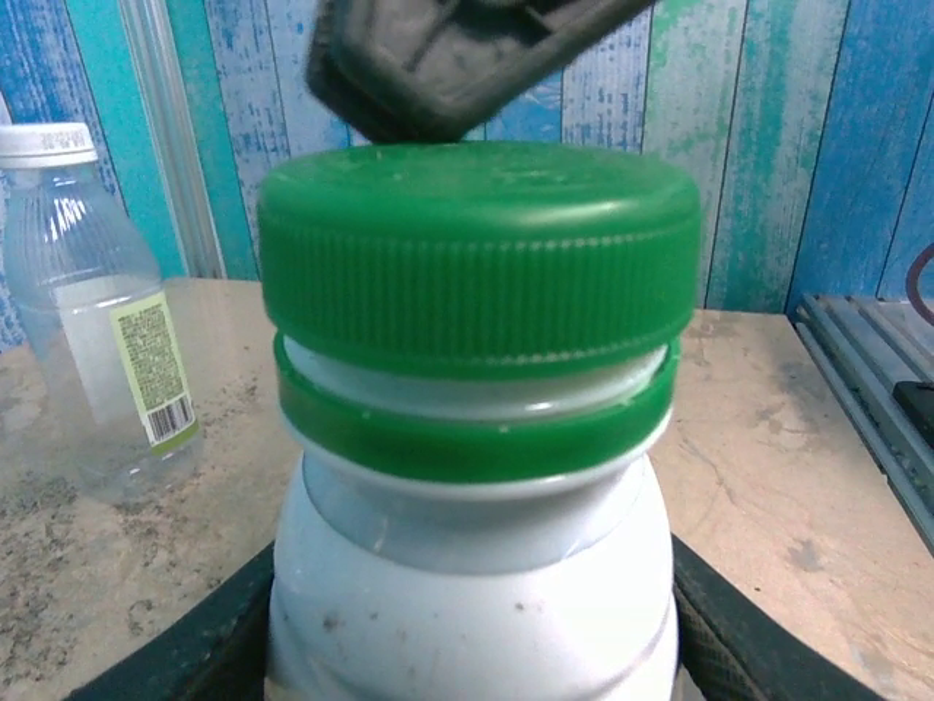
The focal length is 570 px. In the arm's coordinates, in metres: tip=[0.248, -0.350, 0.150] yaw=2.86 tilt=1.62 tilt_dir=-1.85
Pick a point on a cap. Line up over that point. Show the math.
Cap: pixel (26, 145)
Spot straight below the gripper: (473, 549)
Error right in the image ≈ -0.196 m
Error up in the image ≈ 0.188 m
Image right, in the arm's axes = (cos(yaw), sin(yaw)) = (cos(2.86), sin(2.86)) = (-0.961, 0.278)
Image up, in the arm's axes = (-sin(yaw), cos(yaw)) = (-0.278, -0.961)
Move = error right × image right + error up × image up = -0.196 × (-0.961, 0.278) + 0.188 × (-0.278, -0.961) = (0.136, -0.235) m
Goal = tip + move = (0.248, -0.350) + (0.136, -0.235) = (0.384, -0.585) m
Length of the move = √(0.136² + (-0.235)²) = 0.272 m
Already lined up (within 0.02 m)? 0.272 ≥ 0.02, so no
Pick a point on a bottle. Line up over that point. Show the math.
Bottle: pixel (82, 270)
Spot straight below the gripper: (473, 549)
Error right in the image ≈ -0.190 m
Error up in the image ≈ 0.188 m
Image right, in the arm's axes = (cos(yaw), sin(yaw)) = (cos(2.86), sin(2.86)) = (-0.961, 0.278)
Image up, in the arm's axes = (-sin(yaw), cos(yaw)) = (-0.278, -0.961)
Move = error right × image right + error up × image up = -0.190 × (-0.961, 0.278) + 0.188 × (-0.278, -0.961) = (0.130, -0.233) m
Goal = tip + move = (0.248, -0.350) + (0.130, -0.233) = (0.378, -0.583) m
Length of the move = √(0.130² + (-0.233)²) = 0.267 m
Already lined up (within 0.02 m)? 0.267 ≥ 0.02, so no
